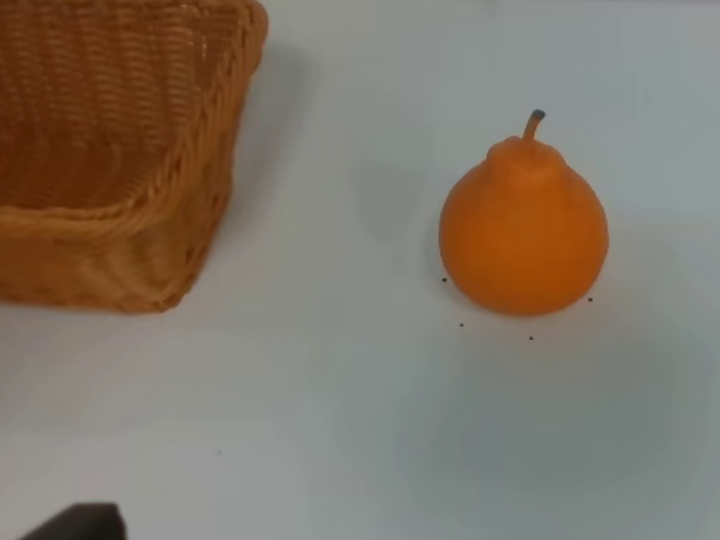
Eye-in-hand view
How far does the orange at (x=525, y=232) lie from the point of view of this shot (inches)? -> That's 18.4 inches.
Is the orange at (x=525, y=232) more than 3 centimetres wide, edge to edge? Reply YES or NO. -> YES
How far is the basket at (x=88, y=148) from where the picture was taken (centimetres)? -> Depth: 61.0 centimetres.
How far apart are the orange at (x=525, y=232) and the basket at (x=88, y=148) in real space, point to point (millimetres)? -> Estimated: 299 millimetres.
